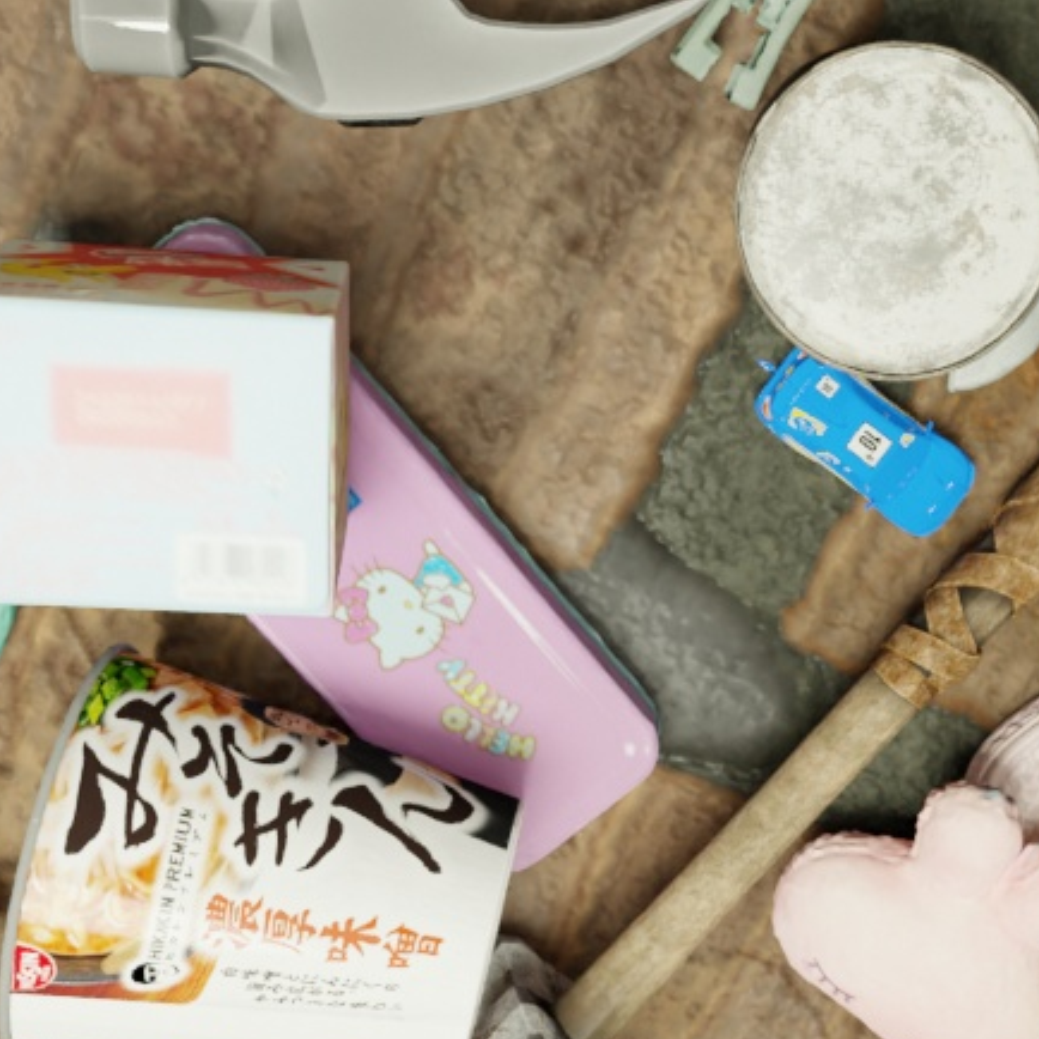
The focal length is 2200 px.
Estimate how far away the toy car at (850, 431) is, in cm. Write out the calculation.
Edges: (766, 365), (958, 506)
Physical size ~ 7.2 cm
Apparent size = sqrt((958 - 766)**2 + (506 - 365)**2) = 238 px
Distance = focal length * physical size / apparent size = 2200 * 7.2 / 238 = 66.6 cm
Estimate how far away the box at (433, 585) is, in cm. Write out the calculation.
Edges: (349, 403), (660, 755)
Physical size ~ 14.1 cm
Apparent size = sqrt((660 - 349)**2 + (755 - 403)**2) = 470 px
Distance = focal length * physical size / apparent size = 2200 * 14.1 / 470 = 66.0 cm
